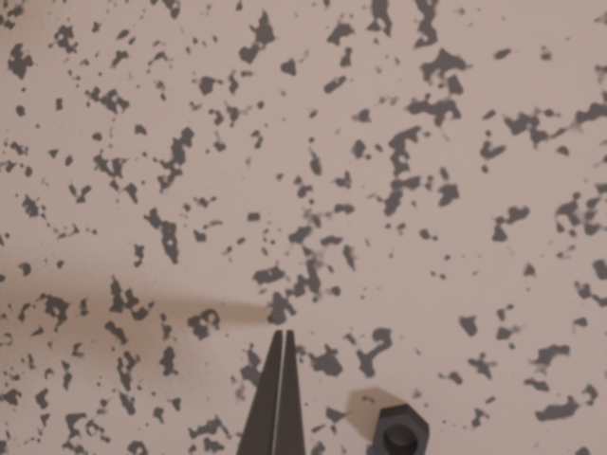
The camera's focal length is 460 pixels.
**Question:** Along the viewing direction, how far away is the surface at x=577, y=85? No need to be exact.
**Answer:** The z-distance from the camera to the surface at x=577, y=85 is 109 millimetres.

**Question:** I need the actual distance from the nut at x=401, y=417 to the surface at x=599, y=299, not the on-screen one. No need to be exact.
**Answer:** distance from the nut at x=401, y=417 to the surface at x=599, y=299 is roughly 55 millimetres

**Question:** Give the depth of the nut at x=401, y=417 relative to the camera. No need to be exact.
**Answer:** The range from the camera to the nut at x=401, y=417 is 115 millimetres.

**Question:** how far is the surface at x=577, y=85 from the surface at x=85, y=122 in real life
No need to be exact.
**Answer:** Straight-line distance, the surface at x=85, y=122 to the surface at x=577, y=85: 136 millimetres.

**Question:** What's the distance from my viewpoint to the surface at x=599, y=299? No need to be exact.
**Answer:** By my estimate, the surface at x=599, y=299 is 109 millimetres from the camera.

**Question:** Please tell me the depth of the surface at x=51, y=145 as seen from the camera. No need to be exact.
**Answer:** The surface at x=51, y=145 has a depth from the camera of 147 millimetres.

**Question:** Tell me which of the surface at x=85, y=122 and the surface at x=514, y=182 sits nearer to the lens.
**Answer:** Comparing the surface at x=85, y=122 and the surface at x=514, y=182, the smaller distance from the camera belongs to the surface at x=514, y=182.

